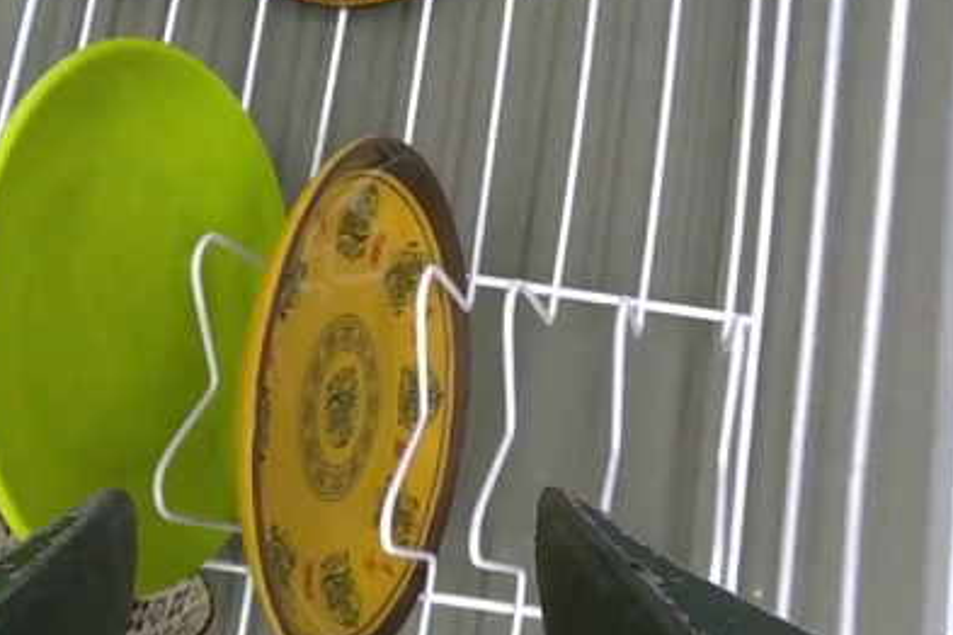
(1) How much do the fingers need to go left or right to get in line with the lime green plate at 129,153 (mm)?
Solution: 55 mm left to line up with the lime green plate at 129,153.
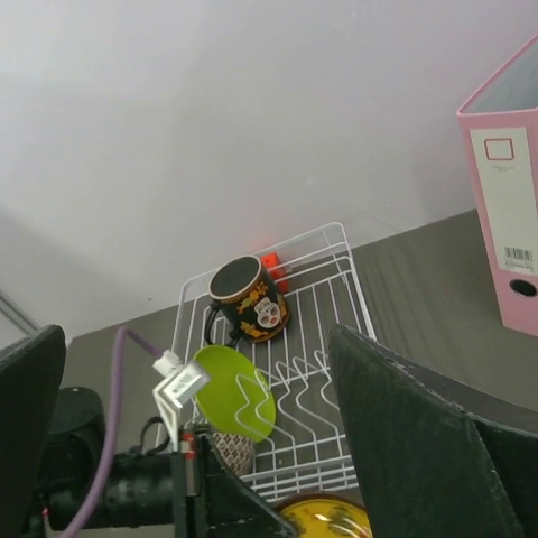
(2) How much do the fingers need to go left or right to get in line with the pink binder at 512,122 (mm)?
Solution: 273 mm right to line up with the pink binder at 512,122.
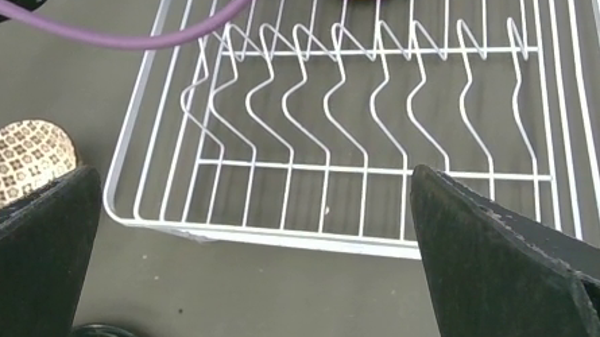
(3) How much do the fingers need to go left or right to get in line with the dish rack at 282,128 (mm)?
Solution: 17 mm right to line up with the dish rack at 282,128.
